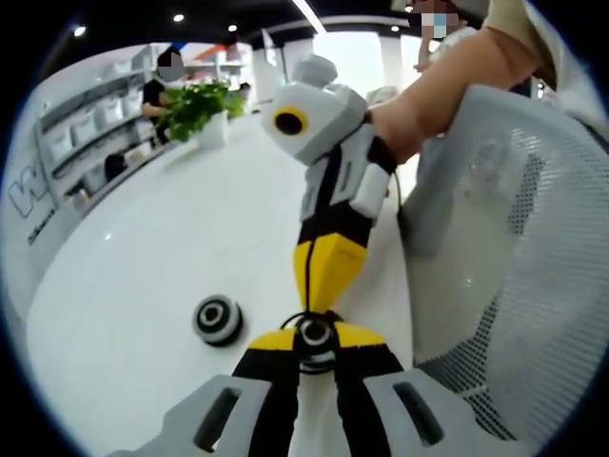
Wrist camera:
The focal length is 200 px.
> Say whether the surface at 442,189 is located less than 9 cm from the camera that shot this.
no
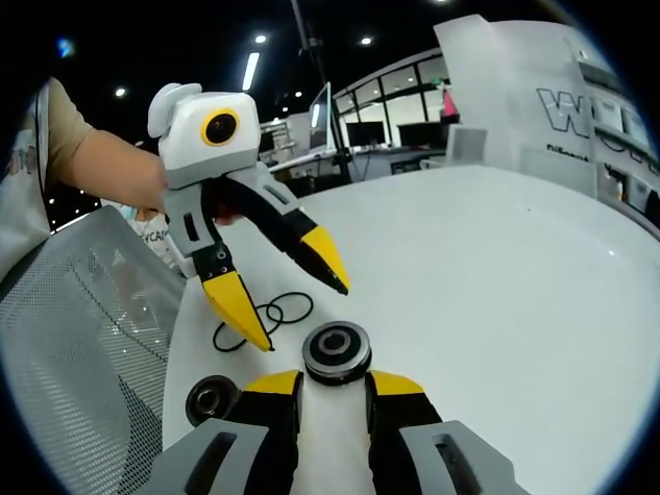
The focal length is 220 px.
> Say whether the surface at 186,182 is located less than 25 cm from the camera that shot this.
yes
